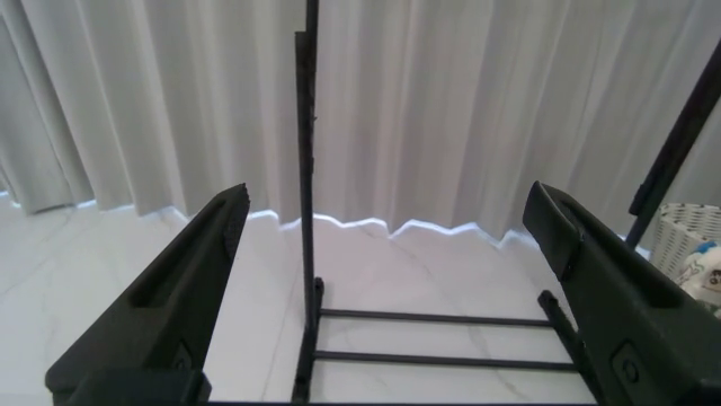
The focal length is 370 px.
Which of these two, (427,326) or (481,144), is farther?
(481,144)

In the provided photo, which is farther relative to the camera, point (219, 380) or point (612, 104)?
point (612, 104)

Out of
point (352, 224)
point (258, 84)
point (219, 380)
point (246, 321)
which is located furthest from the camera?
point (352, 224)

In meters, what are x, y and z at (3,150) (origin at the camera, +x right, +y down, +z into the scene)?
(-1.267, -0.194, 1.282)

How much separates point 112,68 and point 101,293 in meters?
0.715

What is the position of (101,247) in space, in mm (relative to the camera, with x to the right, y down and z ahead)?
(-888, 147, 1243)

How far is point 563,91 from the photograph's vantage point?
46.37 inches

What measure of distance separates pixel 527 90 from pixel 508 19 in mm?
229

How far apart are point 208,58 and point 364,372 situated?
1064 millimetres

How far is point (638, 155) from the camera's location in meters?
1.272

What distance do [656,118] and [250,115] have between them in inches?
54.24

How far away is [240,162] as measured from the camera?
4.483ft

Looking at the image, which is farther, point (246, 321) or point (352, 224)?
point (352, 224)

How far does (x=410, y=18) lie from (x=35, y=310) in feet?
4.546

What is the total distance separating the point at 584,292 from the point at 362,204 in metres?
1.293

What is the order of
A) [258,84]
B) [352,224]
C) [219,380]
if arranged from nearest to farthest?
[219,380]
[258,84]
[352,224]

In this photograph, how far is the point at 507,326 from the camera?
106.5 centimetres

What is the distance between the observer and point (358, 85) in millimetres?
1207

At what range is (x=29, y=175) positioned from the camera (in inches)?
52.67

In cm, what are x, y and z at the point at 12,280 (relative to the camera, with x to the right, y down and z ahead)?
(-106.6, 23.1, 110.6)

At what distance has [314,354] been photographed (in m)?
0.946

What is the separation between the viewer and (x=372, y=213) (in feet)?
4.820

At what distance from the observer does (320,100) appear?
1.240 m
